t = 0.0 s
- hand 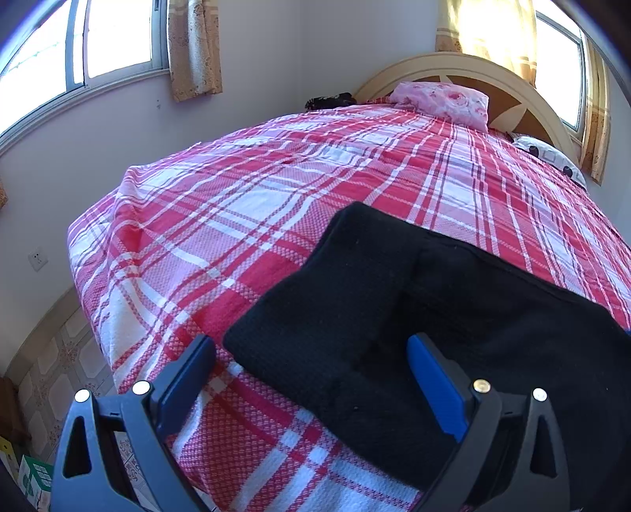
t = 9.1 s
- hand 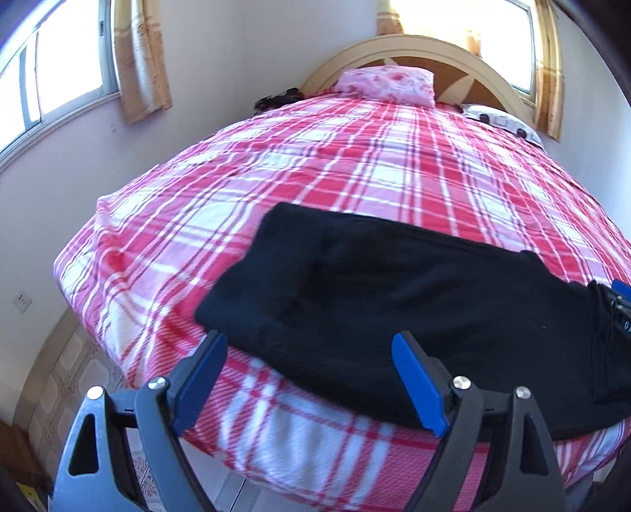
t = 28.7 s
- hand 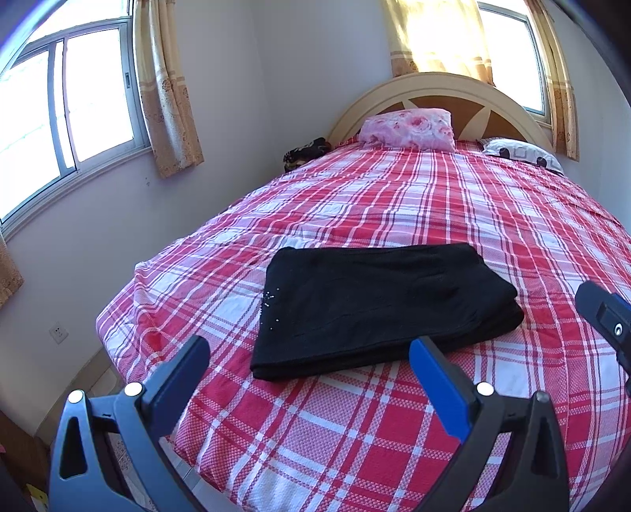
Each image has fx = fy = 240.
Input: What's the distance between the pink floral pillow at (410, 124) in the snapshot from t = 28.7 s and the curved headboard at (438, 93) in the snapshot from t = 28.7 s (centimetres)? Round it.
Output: 57cm
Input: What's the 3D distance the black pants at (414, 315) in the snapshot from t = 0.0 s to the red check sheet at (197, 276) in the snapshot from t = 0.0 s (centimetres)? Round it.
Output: 13cm
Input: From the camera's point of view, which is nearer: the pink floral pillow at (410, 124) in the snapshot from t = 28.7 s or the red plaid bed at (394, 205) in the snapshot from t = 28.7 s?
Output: the red plaid bed
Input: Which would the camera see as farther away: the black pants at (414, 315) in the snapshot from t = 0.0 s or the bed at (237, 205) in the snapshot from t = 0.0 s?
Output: the bed
